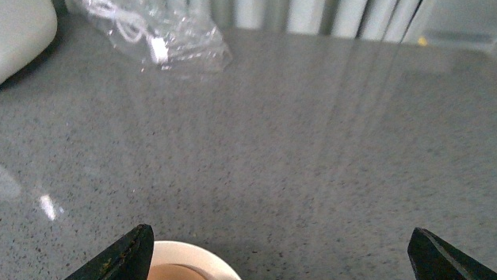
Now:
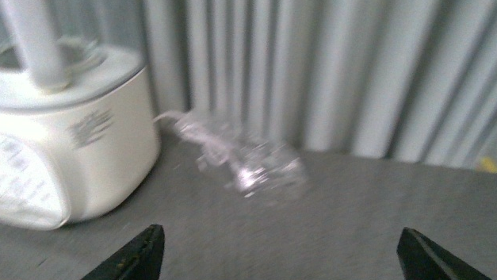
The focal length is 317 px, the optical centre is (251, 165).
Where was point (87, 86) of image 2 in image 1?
out of view
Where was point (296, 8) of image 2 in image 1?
out of view
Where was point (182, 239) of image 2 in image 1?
[84, 111]
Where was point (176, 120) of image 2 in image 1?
out of view
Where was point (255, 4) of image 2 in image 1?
out of view
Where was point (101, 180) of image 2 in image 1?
out of view
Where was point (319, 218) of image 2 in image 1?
[239, 88]
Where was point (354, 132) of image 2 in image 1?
[288, 5]
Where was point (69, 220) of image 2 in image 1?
out of view
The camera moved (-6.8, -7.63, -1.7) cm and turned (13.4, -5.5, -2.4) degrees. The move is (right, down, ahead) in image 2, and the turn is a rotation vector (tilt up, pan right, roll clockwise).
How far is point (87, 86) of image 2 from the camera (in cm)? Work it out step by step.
Match in image 1: out of view, so can't triangulate
Depth ≈ 33.6 cm
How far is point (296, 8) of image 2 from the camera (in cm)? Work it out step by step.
Match in image 1: out of view, so can't triangulate
Depth ≈ 44.4 cm
